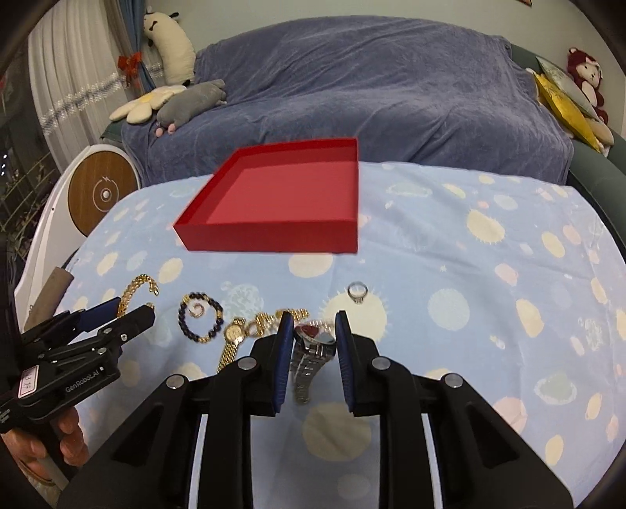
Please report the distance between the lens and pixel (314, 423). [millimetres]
157 mm.
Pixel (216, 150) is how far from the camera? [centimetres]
90.8 cm.
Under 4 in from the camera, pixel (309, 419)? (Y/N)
N.
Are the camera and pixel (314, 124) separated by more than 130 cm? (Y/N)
N.
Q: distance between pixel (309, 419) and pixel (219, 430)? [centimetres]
14.4 cm.
